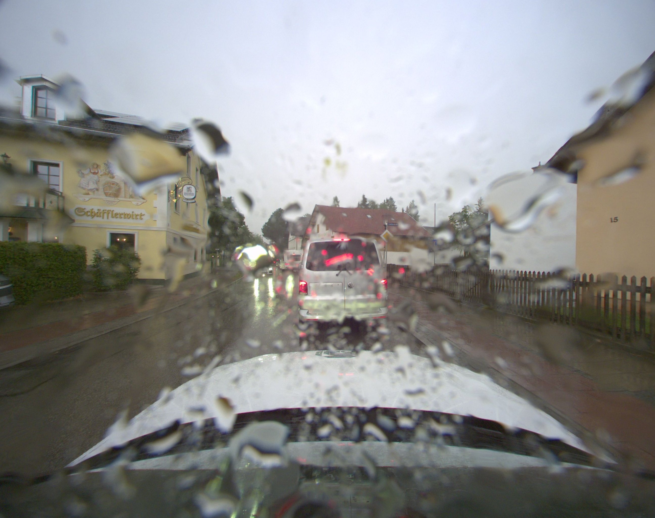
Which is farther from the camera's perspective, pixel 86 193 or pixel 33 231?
pixel 86 193

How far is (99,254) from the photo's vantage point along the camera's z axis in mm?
9677

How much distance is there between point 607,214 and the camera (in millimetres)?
6241

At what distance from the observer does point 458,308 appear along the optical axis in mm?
6911

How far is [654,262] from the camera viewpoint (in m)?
5.48

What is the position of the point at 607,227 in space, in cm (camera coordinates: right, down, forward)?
(702, -76, 624)

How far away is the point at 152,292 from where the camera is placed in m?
12.0

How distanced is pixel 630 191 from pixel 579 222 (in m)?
1.15

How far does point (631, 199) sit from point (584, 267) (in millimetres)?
1848

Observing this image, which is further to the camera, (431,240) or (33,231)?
(431,240)

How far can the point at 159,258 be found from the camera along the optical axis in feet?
39.9

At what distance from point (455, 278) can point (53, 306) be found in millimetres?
13346

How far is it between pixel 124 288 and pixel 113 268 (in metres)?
0.98

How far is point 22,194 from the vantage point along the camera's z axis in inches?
375

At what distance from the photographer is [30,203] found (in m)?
9.61

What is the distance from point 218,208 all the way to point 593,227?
2958cm

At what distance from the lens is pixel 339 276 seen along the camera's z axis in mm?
4829

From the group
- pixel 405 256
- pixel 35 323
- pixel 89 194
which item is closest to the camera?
pixel 35 323

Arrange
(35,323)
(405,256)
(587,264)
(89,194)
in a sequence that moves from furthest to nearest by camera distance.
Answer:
1. (405,256)
2. (89,194)
3. (587,264)
4. (35,323)

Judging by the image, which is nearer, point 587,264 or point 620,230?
point 620,230

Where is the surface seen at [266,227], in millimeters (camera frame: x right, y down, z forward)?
(-20159, -9247, 75587)

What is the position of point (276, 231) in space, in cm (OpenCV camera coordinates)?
(-1665, -780, 7398)

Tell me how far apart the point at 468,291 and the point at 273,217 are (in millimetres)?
74004
